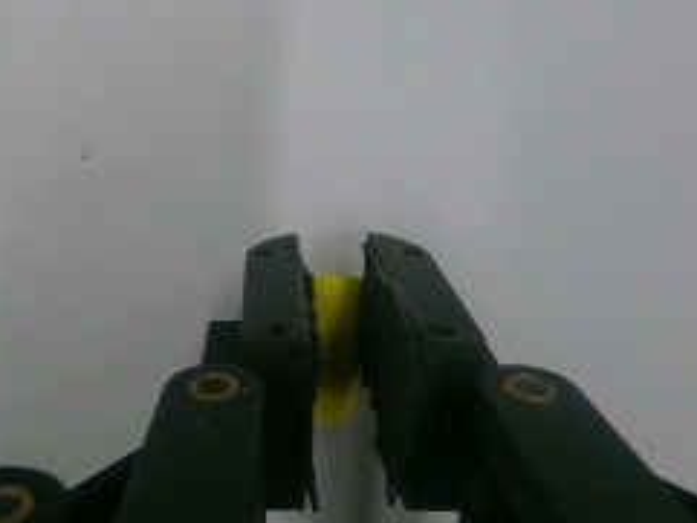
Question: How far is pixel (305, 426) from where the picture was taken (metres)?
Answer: 0.078 m.

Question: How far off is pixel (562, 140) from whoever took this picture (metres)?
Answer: 0.123 m.

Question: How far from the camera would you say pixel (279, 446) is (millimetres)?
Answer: 78 mm.

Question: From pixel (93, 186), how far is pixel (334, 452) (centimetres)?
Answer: 6.8 cm.

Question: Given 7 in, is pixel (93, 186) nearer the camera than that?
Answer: Yes.

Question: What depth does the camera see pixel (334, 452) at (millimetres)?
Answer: 112 mm.

